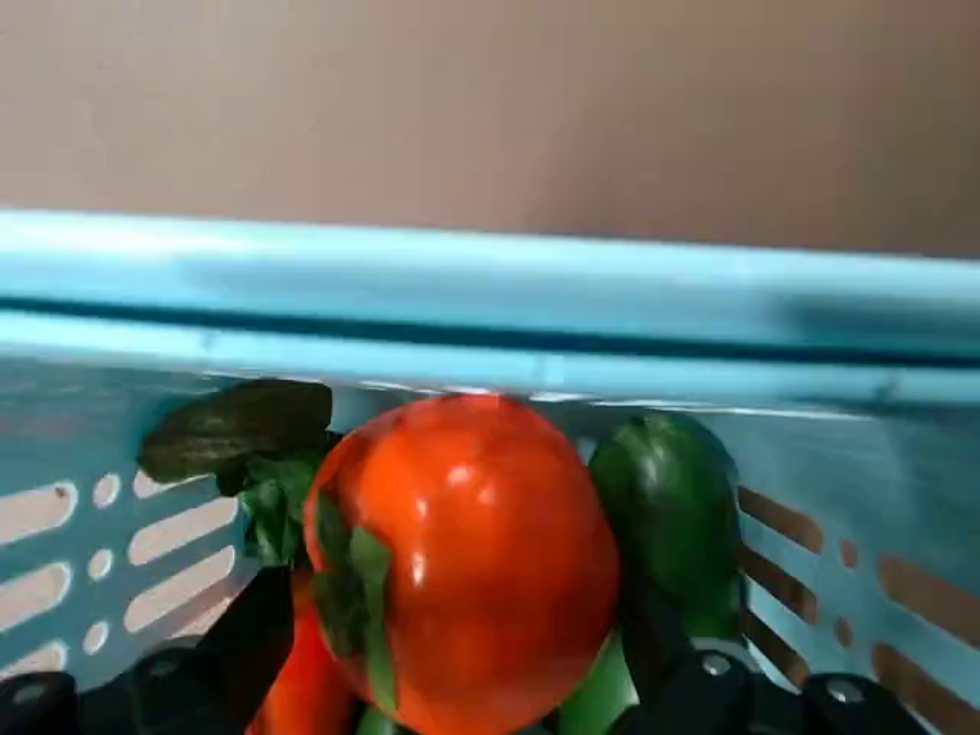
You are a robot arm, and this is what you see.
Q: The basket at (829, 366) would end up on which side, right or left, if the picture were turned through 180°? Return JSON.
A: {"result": "left"}
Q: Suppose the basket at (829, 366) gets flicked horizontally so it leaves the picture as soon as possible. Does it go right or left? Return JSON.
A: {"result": "right"}
